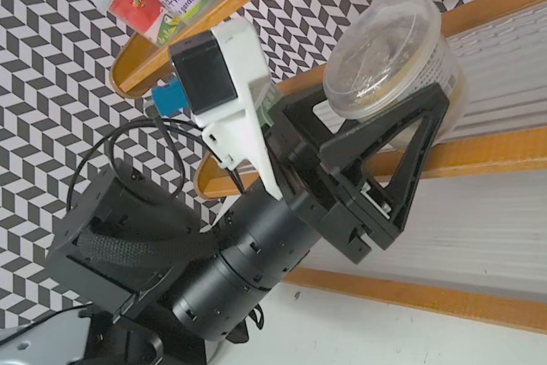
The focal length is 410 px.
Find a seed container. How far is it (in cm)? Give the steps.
Position in the image: (388, 62)
Endpoints: (336, 45), (463, 74)
Size in pixels = sqrt((463 - 336)^2 + (74 - 45)^2) = 130 px
Physical size: about 8.1 cm
Depth = focal length * physical size / size in pixels = 410 * 8.1 / 130 = 25.5 cm
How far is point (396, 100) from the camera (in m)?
0.237
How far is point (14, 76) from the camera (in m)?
0.653
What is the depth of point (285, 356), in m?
0.459
